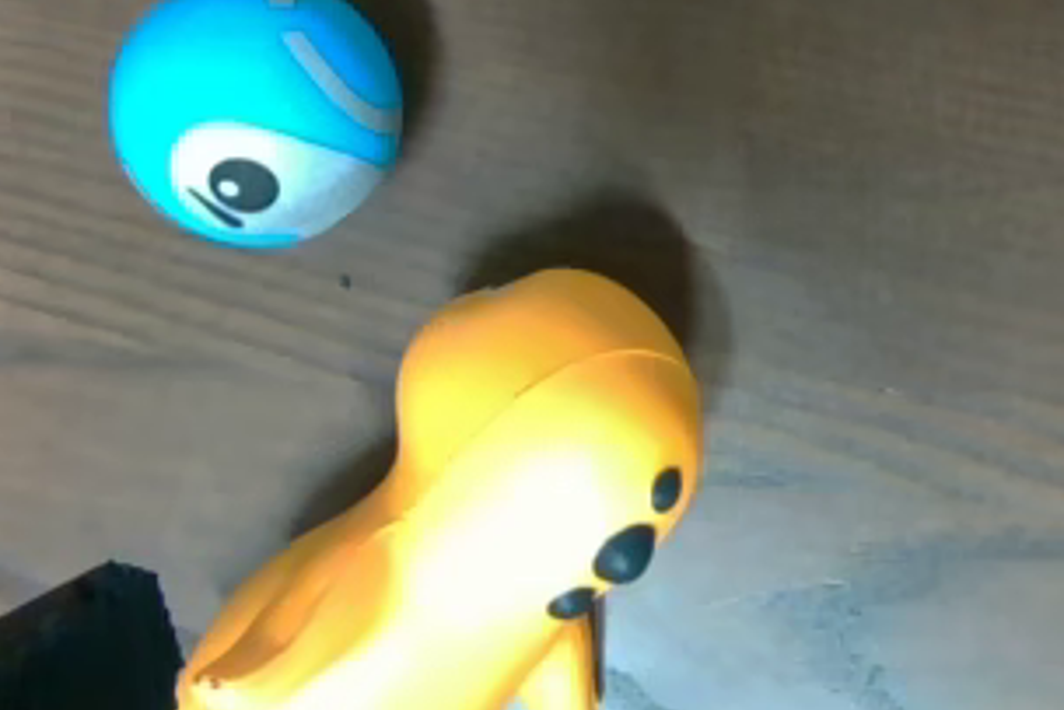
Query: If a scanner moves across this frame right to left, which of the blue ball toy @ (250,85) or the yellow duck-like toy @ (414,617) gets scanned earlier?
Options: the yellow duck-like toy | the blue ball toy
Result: the yellow duck-like toy
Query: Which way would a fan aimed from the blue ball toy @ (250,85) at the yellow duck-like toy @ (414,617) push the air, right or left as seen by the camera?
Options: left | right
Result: right
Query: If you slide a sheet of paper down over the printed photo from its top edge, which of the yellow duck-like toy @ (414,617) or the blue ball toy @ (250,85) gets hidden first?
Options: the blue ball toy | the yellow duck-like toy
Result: the blue ball toy
